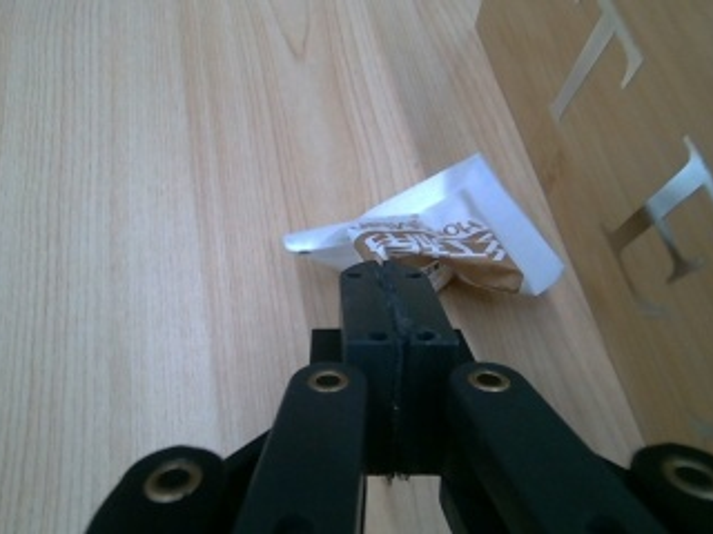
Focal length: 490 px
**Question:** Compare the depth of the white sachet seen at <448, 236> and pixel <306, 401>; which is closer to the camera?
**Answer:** Pixel <306, 401> is nearer the lens.

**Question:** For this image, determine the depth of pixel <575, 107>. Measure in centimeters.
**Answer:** Approximately 13.5 cm.

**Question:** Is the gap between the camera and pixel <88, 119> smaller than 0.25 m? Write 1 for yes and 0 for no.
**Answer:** 1

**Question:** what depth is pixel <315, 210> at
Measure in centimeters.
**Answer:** It's roughly 15.0 cm from the lens.

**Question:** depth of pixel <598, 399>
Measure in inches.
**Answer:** 5.1 in, roughly.

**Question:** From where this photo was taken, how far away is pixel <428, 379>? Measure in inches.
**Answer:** I'd say 3.0 in.

